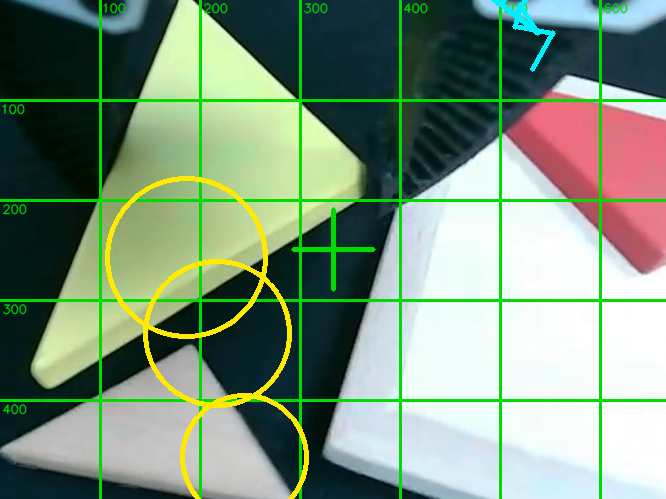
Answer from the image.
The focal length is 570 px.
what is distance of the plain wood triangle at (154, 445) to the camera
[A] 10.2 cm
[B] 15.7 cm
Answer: [A]
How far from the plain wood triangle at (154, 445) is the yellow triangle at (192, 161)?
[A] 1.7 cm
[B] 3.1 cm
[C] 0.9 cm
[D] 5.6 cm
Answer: [D]
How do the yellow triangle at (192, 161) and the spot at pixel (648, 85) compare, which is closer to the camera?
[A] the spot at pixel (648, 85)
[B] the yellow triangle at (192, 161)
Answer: [B]
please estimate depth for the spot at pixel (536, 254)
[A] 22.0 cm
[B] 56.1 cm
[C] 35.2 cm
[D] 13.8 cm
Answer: [D]
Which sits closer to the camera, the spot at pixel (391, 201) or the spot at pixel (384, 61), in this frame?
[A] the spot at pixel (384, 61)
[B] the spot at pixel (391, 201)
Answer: [B]
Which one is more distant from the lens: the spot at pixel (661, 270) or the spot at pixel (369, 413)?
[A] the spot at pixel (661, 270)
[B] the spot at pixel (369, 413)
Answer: [A]
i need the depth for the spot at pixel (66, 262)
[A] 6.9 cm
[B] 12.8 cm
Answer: [B]
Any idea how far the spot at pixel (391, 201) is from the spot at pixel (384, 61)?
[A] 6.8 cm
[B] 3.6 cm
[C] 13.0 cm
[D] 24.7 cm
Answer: [A]
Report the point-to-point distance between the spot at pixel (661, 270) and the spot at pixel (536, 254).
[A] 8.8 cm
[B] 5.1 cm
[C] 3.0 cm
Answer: [C]
